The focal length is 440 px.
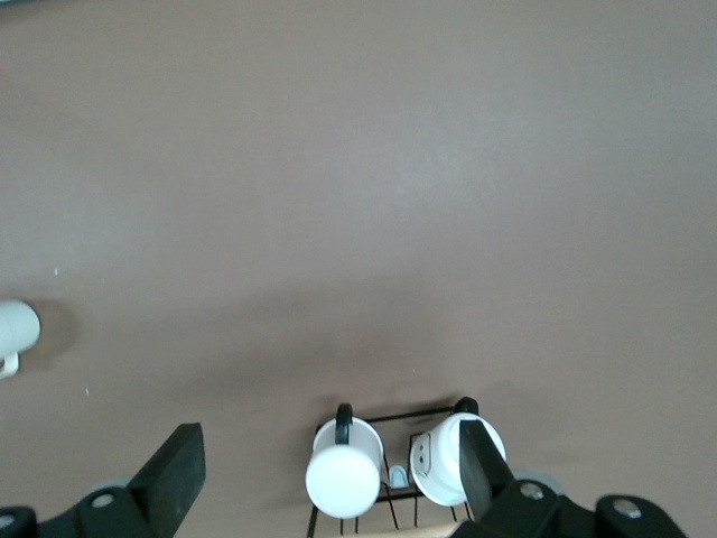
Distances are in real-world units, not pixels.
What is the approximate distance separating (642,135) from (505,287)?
27.5cm

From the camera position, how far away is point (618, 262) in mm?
608

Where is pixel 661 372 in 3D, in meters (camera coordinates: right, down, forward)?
(0.439, 0.149, 0.628)

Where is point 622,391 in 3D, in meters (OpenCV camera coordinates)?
(0.385, 0.178, 0.634)

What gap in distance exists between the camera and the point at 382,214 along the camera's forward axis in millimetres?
608

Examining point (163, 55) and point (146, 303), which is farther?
point (146, 303)

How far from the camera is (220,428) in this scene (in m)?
0.658

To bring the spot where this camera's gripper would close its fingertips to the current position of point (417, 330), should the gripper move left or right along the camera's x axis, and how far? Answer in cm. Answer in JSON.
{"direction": "right", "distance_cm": 9.2}

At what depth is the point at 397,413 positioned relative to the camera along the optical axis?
0.647 meters

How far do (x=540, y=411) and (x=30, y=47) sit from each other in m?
0.885

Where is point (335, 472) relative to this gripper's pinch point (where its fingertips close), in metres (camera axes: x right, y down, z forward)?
(-0.019, 0.171, 0.331)

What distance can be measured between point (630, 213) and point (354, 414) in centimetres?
48.7

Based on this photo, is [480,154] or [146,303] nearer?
[480,154]

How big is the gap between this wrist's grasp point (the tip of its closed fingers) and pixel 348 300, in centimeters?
46.2

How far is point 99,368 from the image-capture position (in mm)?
649

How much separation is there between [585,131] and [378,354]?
423mm

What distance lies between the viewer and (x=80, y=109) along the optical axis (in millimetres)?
598

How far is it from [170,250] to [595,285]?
2.000 ft

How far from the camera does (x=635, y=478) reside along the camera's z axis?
2.138 ft

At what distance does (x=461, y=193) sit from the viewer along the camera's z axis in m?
0.601

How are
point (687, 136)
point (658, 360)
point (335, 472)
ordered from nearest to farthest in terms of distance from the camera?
1. point (335, 472)
2. point (687, 136)
3. point (658, 360)

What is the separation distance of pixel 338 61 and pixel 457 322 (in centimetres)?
39.7

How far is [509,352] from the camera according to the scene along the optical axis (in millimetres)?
630

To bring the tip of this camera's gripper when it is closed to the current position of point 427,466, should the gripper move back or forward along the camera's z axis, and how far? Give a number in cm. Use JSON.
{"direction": "forward", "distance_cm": 36.9}

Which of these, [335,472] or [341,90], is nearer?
[335,472]

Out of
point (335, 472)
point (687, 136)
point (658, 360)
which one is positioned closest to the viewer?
point (335, 472)

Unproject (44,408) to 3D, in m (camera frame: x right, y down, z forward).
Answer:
(-0.488, 0.212, 0.660)
